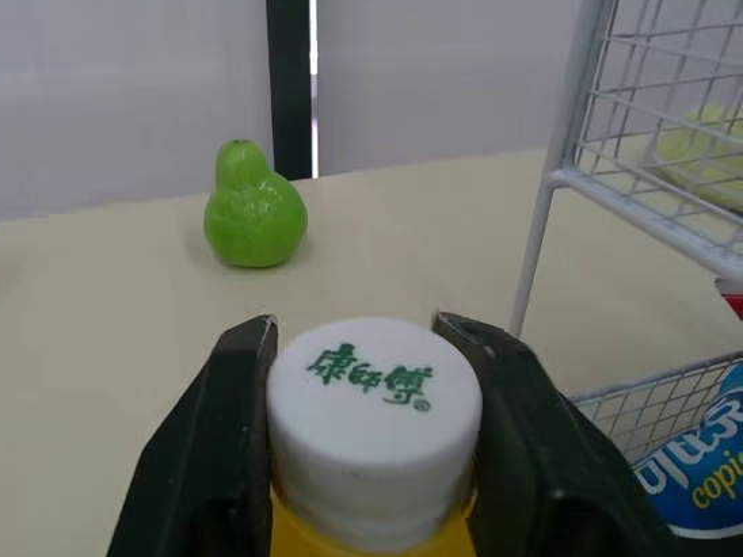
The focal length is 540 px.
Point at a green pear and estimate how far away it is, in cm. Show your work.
Position in the image: (254, 208)
Endpoints: (245, 267), (268, 164)
Apparent size = √((268 - 245)² + (267 - 164)²) = 106 px
True size ≈ 7.3 cm
Distance from the camera = focal length · true size / apparent size = 540 · 7.3 / 106 = 37.2 cm
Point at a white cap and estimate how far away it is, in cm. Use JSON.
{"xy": [374, 393], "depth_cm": 7.0}
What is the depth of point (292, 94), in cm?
60.0
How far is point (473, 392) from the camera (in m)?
0.07
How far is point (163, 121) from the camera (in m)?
0.57
